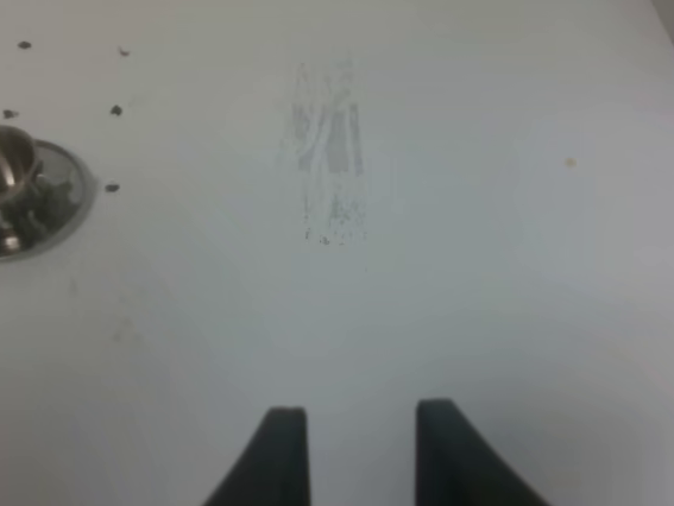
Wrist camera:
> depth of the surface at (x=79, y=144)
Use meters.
Approximately 0.480 meters.
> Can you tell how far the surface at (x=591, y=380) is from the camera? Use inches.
Around 14.9 inches.
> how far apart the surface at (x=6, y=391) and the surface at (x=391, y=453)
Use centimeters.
The distance is about 20.2 centimeters.
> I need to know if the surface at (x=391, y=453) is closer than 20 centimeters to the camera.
no
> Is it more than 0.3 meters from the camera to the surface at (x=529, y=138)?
yes
